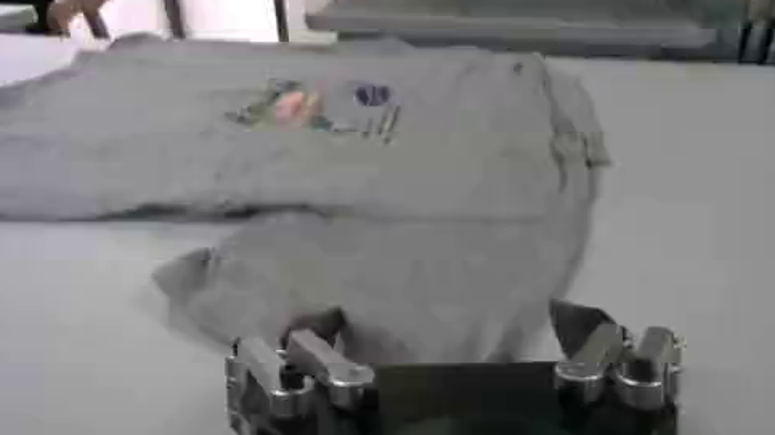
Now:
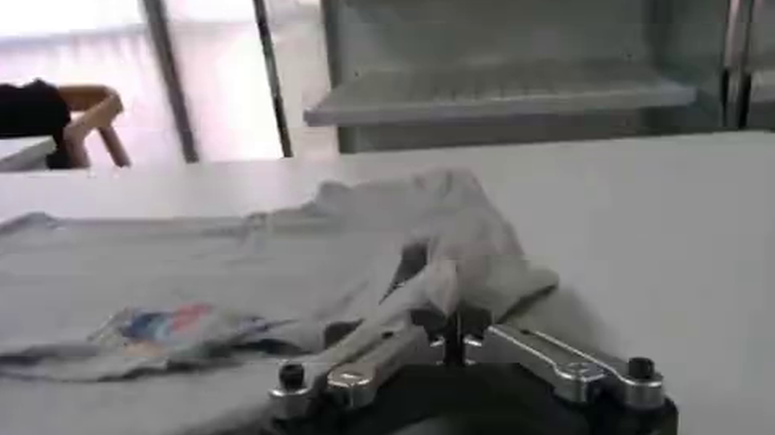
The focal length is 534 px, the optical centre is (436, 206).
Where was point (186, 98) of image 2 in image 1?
out of view
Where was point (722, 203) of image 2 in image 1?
[749, 125]
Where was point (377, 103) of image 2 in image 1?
[384, 12]
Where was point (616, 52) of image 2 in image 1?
out of view
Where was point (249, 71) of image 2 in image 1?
out of view
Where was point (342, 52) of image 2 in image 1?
out of view
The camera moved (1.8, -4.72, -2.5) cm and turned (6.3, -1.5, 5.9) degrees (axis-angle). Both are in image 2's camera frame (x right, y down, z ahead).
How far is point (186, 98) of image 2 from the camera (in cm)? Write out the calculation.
Match in image 1: out of view, so can't triangulate
Depth ≈ 195.5 cm
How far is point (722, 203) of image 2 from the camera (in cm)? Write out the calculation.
Match in image 1: (749, 125)
Lens distortion: small
Corrected for the turn = (749, 125) rotated by (-6.3, 1.5, -5.9) degrees = (756, 151)
Disparity in y = 151 - 203 = -52 px
Pixels from centre = 151 - 206 = -55 px
Depth = (focal length × move down - pixels from centre × move ahead) / disparity = (534 × (-4.72) - (-55) × (-2.5)) / (-52) = (-2520.48 - 137.5) / (-52) = -2657.98 / (-52) = 51.1 cm
